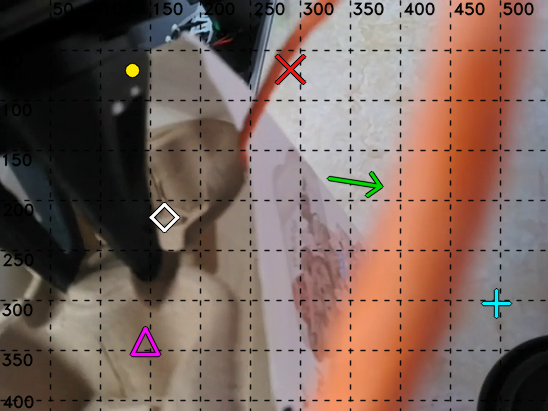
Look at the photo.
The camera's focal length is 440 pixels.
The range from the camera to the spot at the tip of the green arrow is 40.6cm.
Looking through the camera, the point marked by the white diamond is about 23.4cm away.
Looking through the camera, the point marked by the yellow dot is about 12.5cm away.
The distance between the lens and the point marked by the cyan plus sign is 32.6cm.
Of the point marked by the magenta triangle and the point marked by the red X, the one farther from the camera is the point marked by the red X.
